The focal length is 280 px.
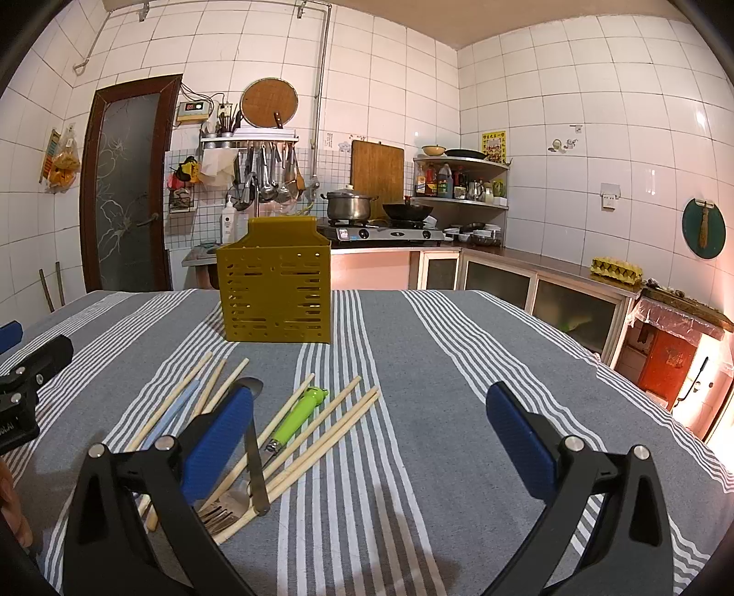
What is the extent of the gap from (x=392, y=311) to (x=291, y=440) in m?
0.315

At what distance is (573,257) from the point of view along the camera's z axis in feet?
4.926

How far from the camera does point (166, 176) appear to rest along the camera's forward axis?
1215 mm

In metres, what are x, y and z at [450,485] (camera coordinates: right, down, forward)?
(0.057, 0.127, 0.158)

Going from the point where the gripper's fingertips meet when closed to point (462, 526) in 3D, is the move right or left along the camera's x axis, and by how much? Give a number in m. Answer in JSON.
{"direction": "right", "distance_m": 0.057}

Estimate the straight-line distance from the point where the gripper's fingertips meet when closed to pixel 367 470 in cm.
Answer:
9.5

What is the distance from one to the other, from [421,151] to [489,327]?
2040 mm

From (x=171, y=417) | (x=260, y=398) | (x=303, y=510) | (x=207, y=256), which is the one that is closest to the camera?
(x=303, y=510)

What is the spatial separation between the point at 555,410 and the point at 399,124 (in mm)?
2187

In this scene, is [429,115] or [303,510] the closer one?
[303,510]

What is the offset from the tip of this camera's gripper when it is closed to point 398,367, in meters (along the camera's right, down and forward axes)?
(0.034, 0.038, 0.181)

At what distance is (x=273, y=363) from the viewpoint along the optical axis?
30.9cm

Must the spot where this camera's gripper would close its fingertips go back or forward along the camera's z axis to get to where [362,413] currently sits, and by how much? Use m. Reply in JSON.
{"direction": "forward", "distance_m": 0.103}

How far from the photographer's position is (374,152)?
1805 mm

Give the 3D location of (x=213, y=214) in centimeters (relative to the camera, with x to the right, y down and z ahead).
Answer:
(-91.5, -51.6, 143.8)

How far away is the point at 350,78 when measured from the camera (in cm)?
155.1

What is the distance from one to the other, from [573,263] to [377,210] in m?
1.386

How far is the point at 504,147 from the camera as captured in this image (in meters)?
1.793

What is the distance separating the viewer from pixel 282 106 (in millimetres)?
1406

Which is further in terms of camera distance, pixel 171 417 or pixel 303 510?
pixel 171 417

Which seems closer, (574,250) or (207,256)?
(207,256)

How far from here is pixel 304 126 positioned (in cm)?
153.2

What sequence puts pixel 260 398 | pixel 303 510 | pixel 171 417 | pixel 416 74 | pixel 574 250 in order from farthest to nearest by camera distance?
pixel 416 74 → pixel 574 250 → pixel 260 398 → pixel 171 417 → pixel 303 510

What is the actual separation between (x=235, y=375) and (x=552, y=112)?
230.1 cm

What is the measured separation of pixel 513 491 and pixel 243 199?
1.640 metres

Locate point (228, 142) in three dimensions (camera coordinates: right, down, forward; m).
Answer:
(-0.788, -0.902, 1.276)

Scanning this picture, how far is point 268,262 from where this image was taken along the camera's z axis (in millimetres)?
334
